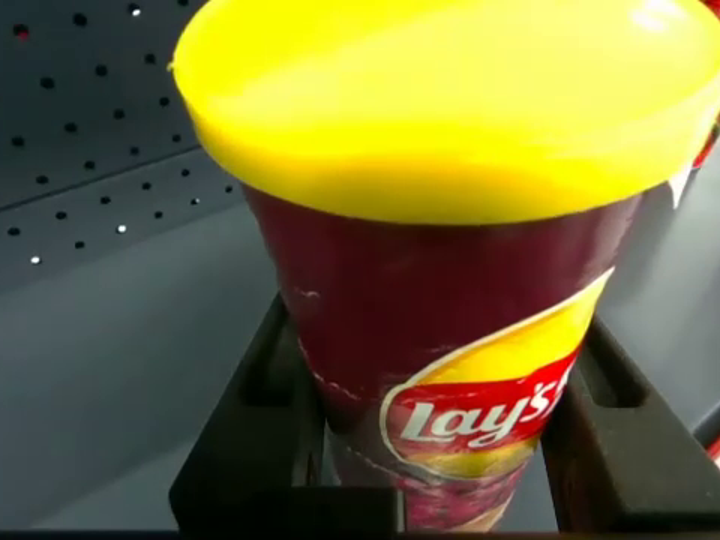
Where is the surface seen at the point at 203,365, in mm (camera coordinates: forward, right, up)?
(270, -84, -52)

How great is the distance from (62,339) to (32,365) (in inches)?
0.75

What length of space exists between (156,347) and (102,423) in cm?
4.7

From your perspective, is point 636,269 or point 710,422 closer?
point 710,422

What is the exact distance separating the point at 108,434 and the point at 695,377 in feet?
0.996

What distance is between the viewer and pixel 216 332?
286 millimetres

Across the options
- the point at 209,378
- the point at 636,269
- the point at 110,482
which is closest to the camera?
the point at 110,482

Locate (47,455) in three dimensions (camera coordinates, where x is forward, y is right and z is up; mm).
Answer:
(238, -146, -87)

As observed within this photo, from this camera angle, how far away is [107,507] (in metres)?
0.220

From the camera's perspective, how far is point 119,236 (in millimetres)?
331

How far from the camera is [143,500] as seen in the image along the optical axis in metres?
0.222

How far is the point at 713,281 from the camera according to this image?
1.001 feet

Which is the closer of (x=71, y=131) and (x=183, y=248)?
(x=71, y=131)

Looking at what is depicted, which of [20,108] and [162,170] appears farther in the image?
[162,170]

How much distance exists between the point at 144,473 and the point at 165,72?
21.3 cm

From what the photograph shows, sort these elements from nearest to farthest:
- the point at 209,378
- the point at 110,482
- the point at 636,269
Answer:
the point at 110,482
the point at 209,378
the point at 636,269

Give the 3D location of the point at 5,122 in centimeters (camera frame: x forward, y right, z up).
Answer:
(26.0, -17.9, 7.5)

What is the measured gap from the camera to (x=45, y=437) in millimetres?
245

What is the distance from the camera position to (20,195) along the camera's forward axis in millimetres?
286

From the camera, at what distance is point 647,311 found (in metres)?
0.289

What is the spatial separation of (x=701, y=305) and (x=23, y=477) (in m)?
0.375

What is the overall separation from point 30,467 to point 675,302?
35.9 centimetres

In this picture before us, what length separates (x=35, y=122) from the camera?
0.879 ft
